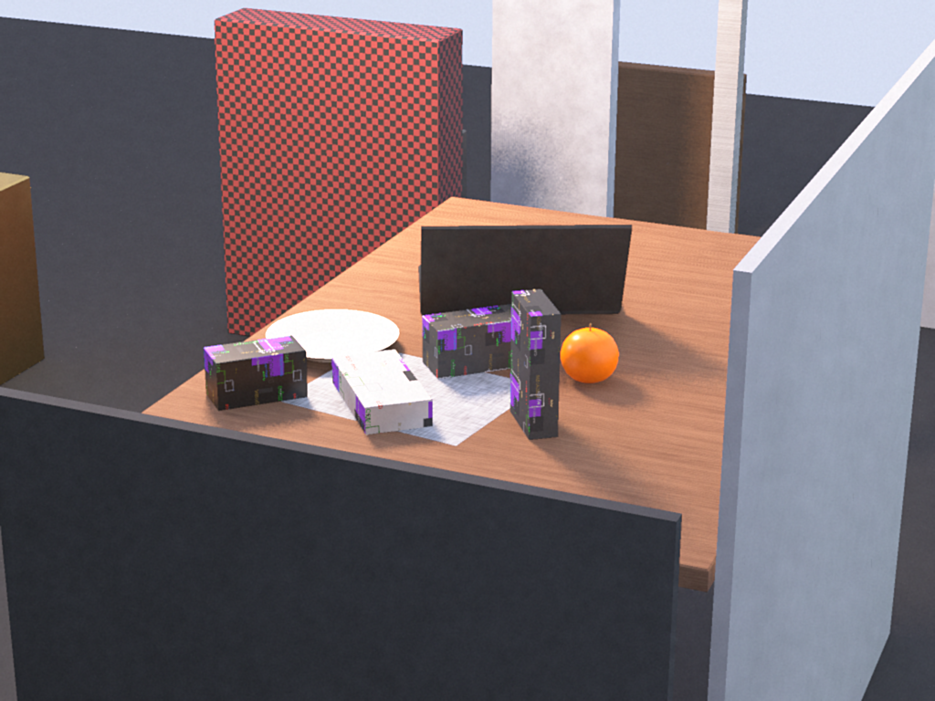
Which sits in front relative to the camera, the plate located at (336, 332) or pixel (530, 378)? Answer: Pixel (530, 378)
Tell me by how much the box located at (467, 341) is farther from the camera than pixel (235, 451). Answer: ~1.7 ft
Give me the depth of pixel (374, 378). Answer: ~8.4 ft
Under 20 ft from the camera, pixel (313, 337)? Answer: Yep
does pixel (594, 333) sit further than 14 ft away from the lens Answer: Nope
